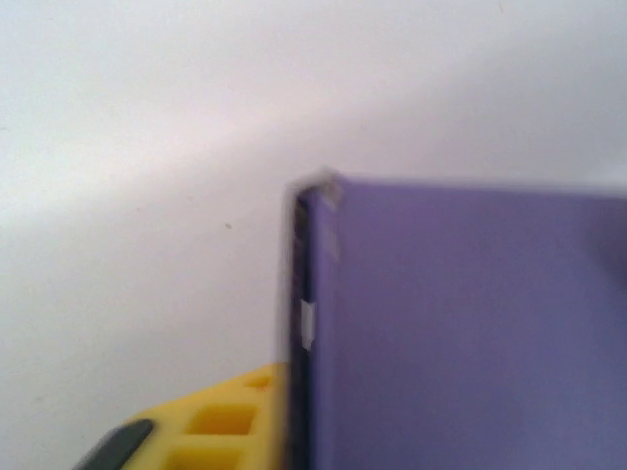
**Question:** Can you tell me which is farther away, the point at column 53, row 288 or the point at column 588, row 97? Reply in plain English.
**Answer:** As for the point at column 53, row 288 and the point at column 588, row 97, the farther away is the point at column 588, row 97.

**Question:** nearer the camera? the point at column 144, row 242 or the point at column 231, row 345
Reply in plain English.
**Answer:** Of the two, the point at column 144, row 242 and the point at column 231, row 345, the one nearest the camera is the point at column 231, row 345.

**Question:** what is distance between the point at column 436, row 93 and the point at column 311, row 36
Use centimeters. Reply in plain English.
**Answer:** Between the point at column 436, row 93 and the point at column 311, row 36, the distance is 8.5 centimeters.

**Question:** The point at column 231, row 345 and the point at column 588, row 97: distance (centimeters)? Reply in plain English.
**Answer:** The distance separating the point at column 231, row 345 and the point at column 588, row 97 is roughly 23.1 centimeters.

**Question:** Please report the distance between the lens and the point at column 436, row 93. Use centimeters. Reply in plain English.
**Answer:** The depth of the point at column 436, row 93 is 21.4 centimeters.

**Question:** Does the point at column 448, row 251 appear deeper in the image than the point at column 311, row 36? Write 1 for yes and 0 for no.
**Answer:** 0

